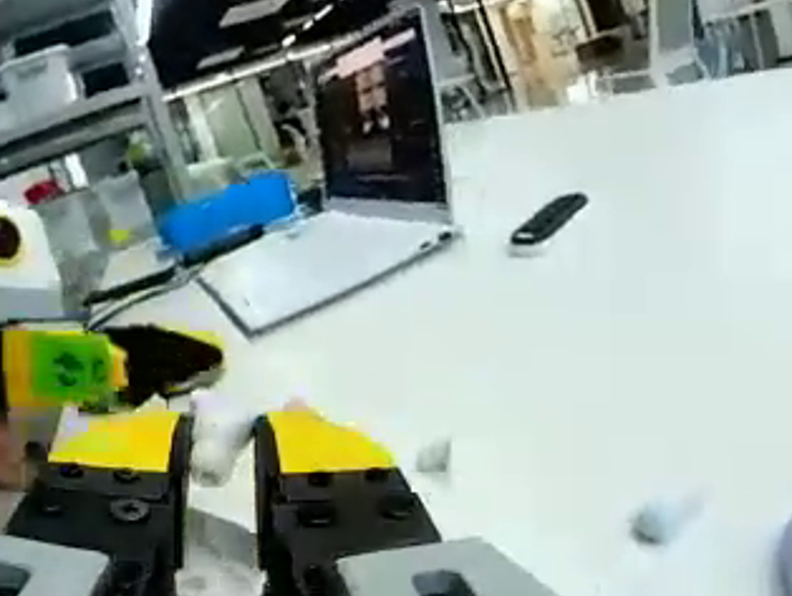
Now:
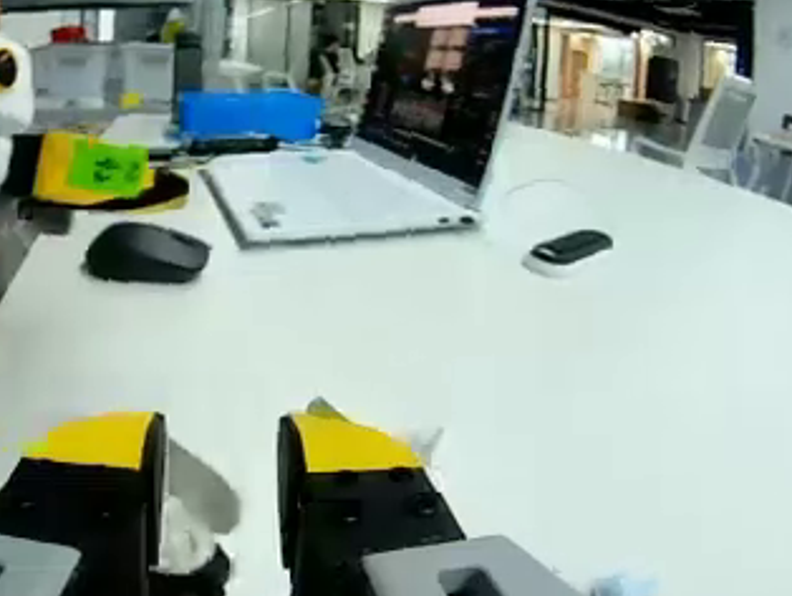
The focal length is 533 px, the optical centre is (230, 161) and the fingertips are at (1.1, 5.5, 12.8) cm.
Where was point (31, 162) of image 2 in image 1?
out of view
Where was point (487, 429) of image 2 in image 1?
[504, 426]
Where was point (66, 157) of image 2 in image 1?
[25, 361]
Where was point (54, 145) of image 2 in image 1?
[13, 347]
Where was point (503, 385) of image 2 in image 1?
[505, 378]
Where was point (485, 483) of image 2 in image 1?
[503, 477]
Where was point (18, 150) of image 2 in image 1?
out of view
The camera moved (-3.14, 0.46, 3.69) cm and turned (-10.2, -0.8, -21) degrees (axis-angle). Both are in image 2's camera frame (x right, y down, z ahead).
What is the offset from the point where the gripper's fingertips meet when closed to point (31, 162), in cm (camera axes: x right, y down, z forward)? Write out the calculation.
Same point in image 1: out of view, so can't triangulate
Estimated depth ≈ 22.0 cm
Right of the camera ≈ -8.6 cm
Down from the camera ≈ 0.0 cm
From the fingertips = (right, down, depth) - fingertips = (-8.6, 0.0, 22.0) - (1.1, 5.5, 12.8) = (-9.7, -5.5, 9.2) cm
Would the fingertips close on that exact spot? no
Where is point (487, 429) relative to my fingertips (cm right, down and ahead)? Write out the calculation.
Same point in image 1: (504, 426)
Lens distortion: too large to triangulate
Estimated depth ≈ 21.7 cm
Right of the camera ≈ 12.7 cm
Down from the camera ≈ 13.2 cm
From the fingertips = (right, down, depth) - fingertips = (12.7, 13.2, 21.7) - (1.1, 5.5, 12.8) = (11.6, 7.7, 8.9) cm
Would the fingertips close on that exact spot? no
